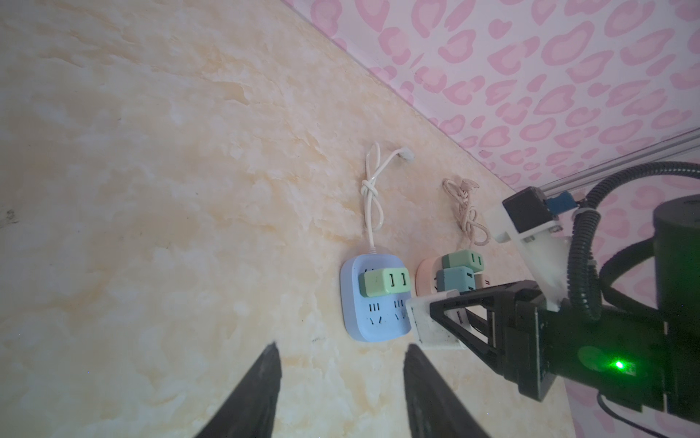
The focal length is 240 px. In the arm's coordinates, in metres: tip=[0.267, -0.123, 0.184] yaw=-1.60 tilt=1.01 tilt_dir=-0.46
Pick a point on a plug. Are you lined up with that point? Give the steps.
Plug: pixel (390, 280)
Going straight down, the gripper lands at: (232, 344)
Error right in the picture ≈ 0.135 m
Error up in the picture ≈ 0.057 m
Picture right, in the arm's axes = (cos(yaw), sin(yaw)) = (cos(-1.60), sin(-1.60)) = (-0.029, -1.000)
Picture up, in the arm's axes = (-sin(yaw), cos(yaw)) = (1.000, -0.029)
Move = error right × picture right + error up × picture up = 0.135 × (-0.029, -1.000) + 0.057 × (1.000, -0.029) = (0.053, -0.137) m
Target = tip + move = (0.267, -0.123) + (0.053, -0.137) = (0.320, -0.260) m
Length of the move = √(0.053² + (-0.137)²) = 0.147 m
Lined up (within 0.02 m)? 0.147 ≥ 0.02, so no
